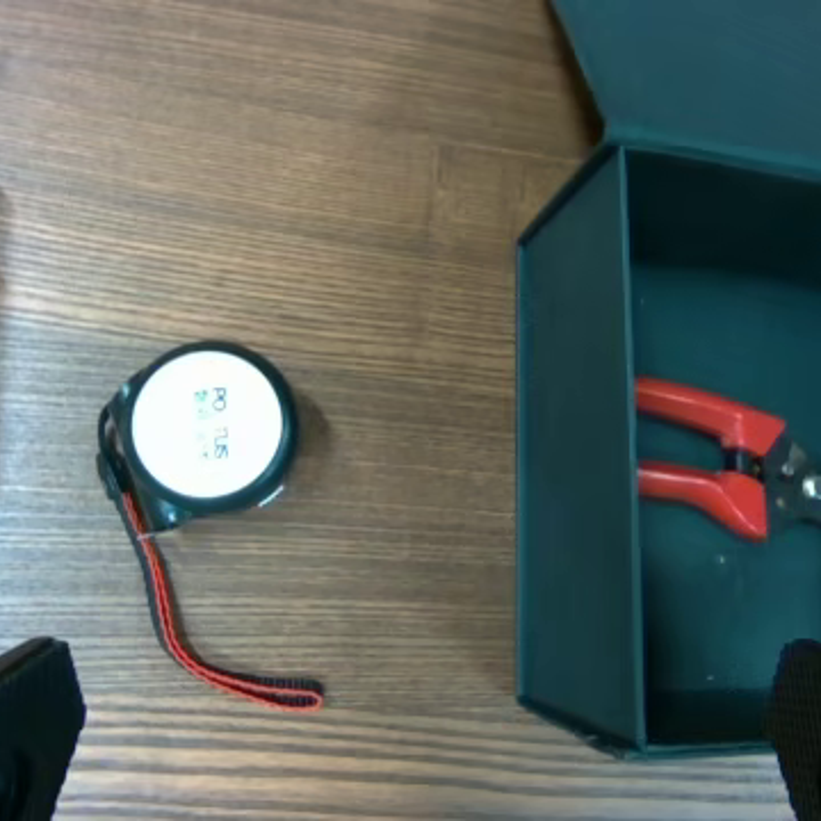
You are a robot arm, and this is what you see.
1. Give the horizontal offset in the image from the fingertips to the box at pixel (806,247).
Right 15 centimeters.
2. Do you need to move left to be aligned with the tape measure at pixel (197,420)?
Yes.
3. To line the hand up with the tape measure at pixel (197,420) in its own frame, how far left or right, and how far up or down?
Left 7 centimeters, down 3 centimeters.
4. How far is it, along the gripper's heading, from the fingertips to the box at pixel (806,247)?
22 centimeters.
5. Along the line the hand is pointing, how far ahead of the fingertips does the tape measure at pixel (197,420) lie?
13 centimeters.
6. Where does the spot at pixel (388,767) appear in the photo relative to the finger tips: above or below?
Below.
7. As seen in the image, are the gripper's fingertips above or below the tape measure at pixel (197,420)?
Below.
